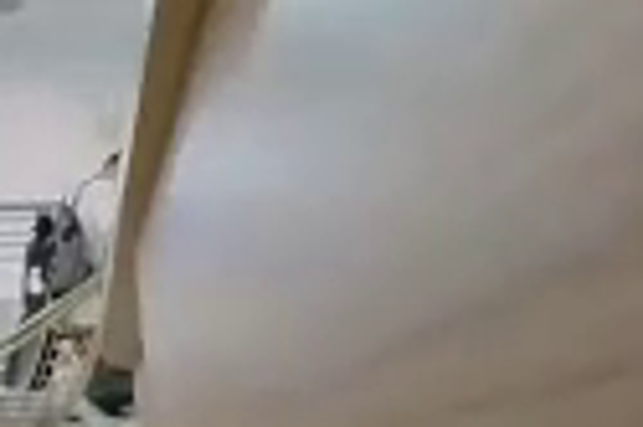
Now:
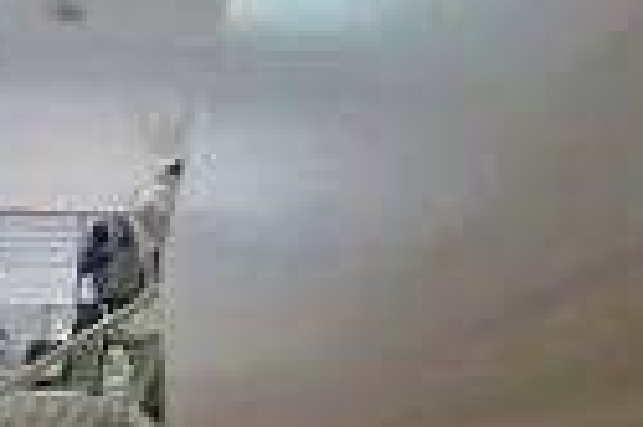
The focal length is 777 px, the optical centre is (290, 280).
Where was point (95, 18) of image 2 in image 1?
[33, 7]
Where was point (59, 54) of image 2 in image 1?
[0, 45]
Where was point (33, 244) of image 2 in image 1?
out of view
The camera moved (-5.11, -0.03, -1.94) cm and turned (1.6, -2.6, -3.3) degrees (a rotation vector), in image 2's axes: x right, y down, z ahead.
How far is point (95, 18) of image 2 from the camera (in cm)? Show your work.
Match in image 1: (33, 7)
Lens distortion: too large to triangulate
Depth ~ 426.0 cm
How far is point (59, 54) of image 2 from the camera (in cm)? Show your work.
Match in image 1: (0, 45)
Lens distortion: too large to triangulate
Depth ~ 460.1 cm
